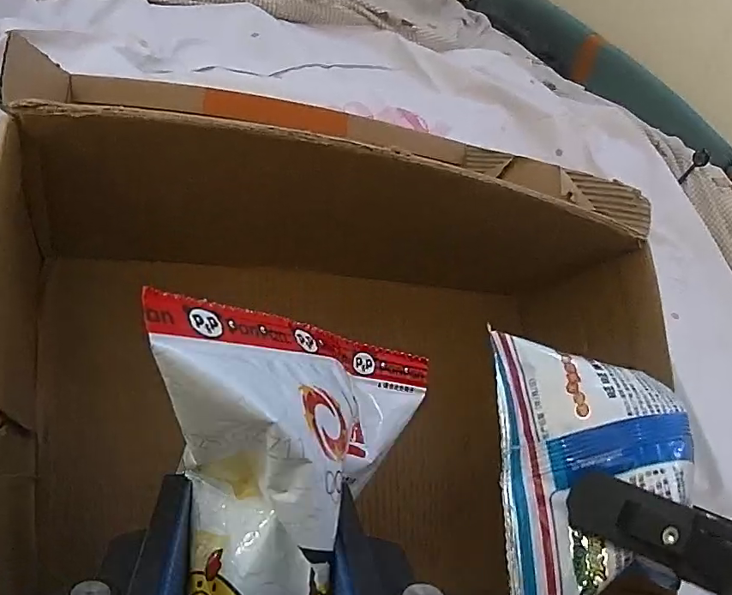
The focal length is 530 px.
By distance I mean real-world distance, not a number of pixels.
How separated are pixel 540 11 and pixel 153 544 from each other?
156.4 centimetres

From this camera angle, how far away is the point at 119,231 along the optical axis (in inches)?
7.56

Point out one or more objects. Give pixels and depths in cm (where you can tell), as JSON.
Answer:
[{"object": "open box", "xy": [3, 328]}, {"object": "red-top bag", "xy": [285, 440], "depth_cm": 8.7}]

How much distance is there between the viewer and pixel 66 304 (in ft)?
0.653

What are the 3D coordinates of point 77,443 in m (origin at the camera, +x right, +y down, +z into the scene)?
(-0.116, 0.058, 0.185)

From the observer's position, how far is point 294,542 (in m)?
0.085

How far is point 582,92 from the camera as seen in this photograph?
966 mm

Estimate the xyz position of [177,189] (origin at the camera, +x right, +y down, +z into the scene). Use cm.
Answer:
(-6.4, -3.9, 17.3)

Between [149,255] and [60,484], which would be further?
[149,255]

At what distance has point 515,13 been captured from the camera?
1.327 meters

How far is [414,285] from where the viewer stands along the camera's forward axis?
0.288m

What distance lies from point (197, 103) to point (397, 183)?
18.0 centimetres

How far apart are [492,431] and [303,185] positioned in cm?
18.0

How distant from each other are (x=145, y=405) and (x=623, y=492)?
0.608 feet

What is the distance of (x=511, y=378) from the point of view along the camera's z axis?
0.173 meters

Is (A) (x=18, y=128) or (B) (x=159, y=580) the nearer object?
(B) (x=159, y=580)

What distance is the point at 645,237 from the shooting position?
0.248m

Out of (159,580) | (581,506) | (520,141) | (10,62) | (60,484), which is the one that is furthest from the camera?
(520,141)
